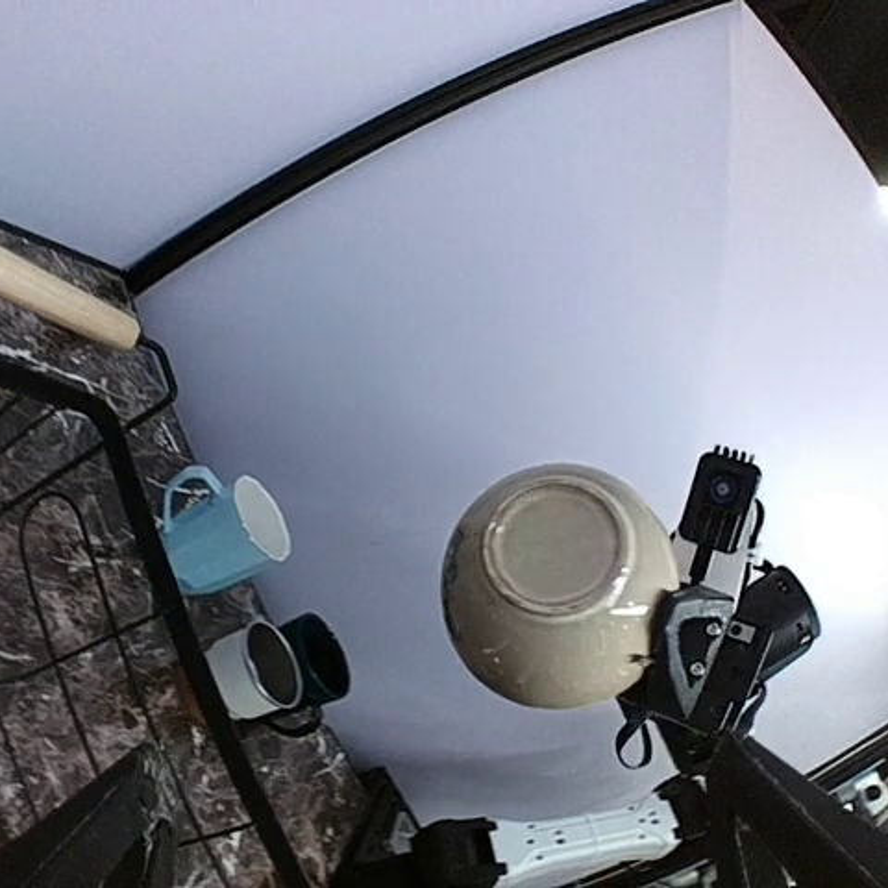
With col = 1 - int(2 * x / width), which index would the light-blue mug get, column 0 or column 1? column 1
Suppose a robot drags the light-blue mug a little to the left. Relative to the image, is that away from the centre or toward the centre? away from the centre
